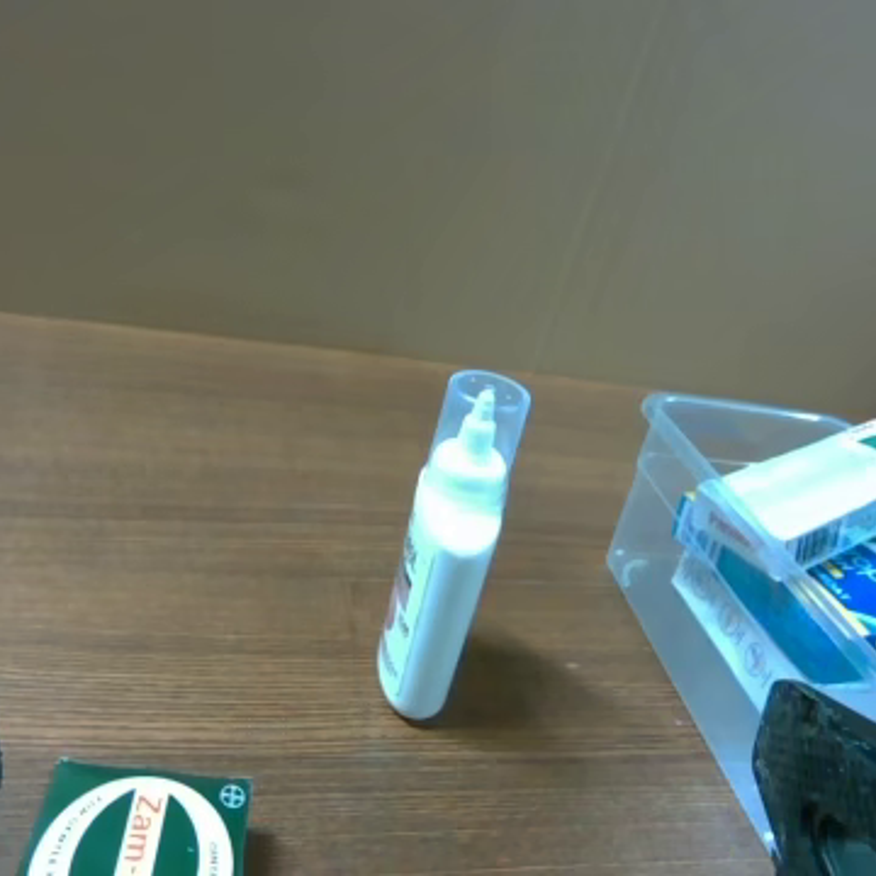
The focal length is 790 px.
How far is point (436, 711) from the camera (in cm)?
31.8
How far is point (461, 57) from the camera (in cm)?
51.7
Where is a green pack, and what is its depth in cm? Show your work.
Position in the image: (132, 823)
Opposite edges: (40, 816), (244, 839)
Size in the image = √((244 − 40)² + (839 − 816)²) = 205 px
True size ≈ 5.9 cm
Distance from the camera = focal length × true size ÷ size in the image = 790 × 5.9 ÷ 205 = 22.7 cm
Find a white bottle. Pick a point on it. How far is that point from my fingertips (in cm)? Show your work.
Where the fingertips would meet: pixel (374, 719), depth ≈ 9.5 cm
White bottle: pixel (463, 483), depth ≈ 27.5 cm
Forward = object depth − fingertip depth = 27.5 − 9.5 = 18.0 cm
Right of the fingertips ≈ 2.9 cm
Down from the fingertips ≈ -1.9 cm
Distance = √(forward² + right² + down²) = √(18.0² + 2.9² + (-1.9)²) = 18.3 cm
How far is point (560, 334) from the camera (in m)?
0.640
